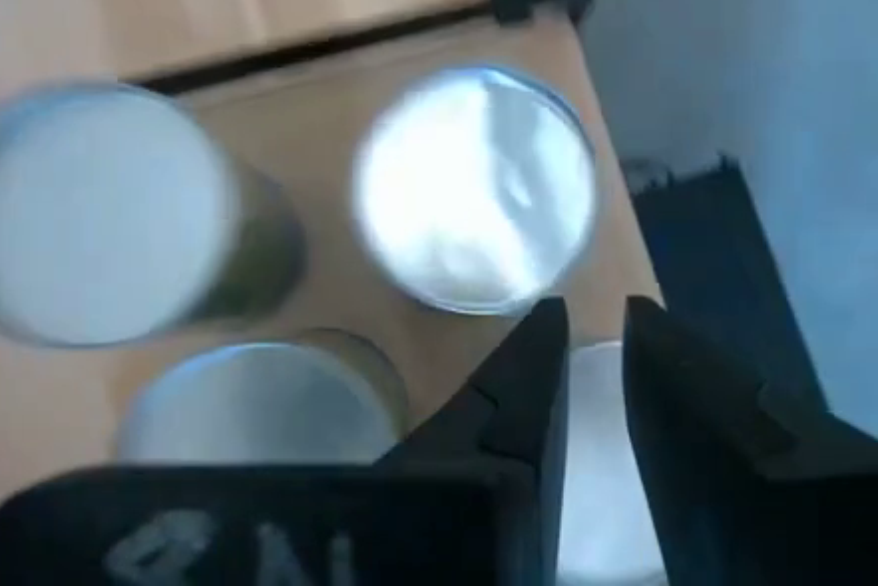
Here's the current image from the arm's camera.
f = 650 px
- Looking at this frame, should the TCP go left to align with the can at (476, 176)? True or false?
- true
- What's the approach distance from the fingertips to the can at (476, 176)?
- about 78 millimetres
